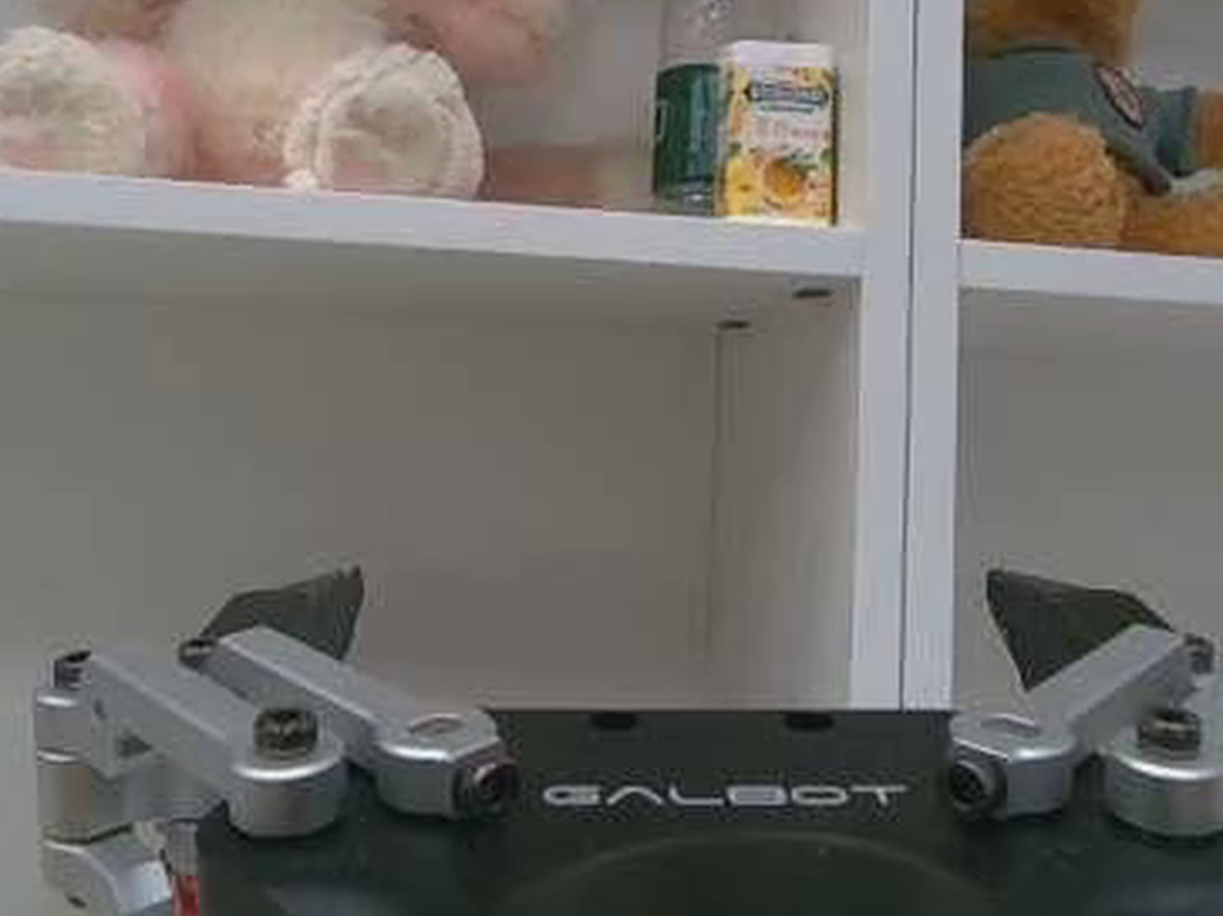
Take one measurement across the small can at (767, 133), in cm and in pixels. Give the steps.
True size: about 4.4 cm
Edges: (722, 133), (833, 133)
Size in the image = 833 - 722 = 111 px
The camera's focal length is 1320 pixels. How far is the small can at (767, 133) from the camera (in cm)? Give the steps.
Depth = focal length * true size / size in the image = 1320 * 4.4 / 111 = 52.3 cm
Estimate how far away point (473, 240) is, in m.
0.468
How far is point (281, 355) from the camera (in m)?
0.686
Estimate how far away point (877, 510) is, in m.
0.478
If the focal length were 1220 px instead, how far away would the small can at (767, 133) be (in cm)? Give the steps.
Depth = focal length * true size / size in the image = 1220 * 4.4 / 111 = 48.4 cm
